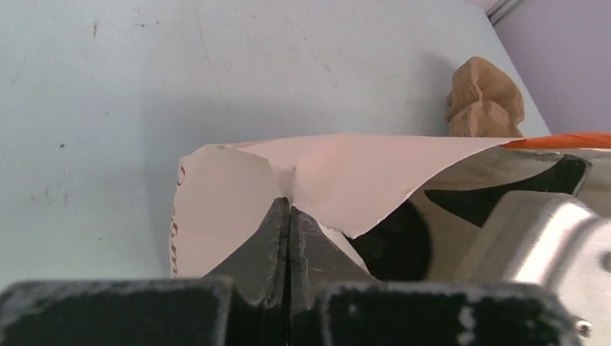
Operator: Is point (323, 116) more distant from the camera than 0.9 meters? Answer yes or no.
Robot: No
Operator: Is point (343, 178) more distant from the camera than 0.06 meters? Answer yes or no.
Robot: Yes
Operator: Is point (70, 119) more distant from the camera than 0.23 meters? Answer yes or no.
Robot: Yes
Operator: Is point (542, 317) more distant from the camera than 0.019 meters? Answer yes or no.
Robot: Yes
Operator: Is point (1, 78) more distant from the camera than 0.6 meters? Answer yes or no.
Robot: No
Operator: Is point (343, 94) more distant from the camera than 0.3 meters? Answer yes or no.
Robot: Yes
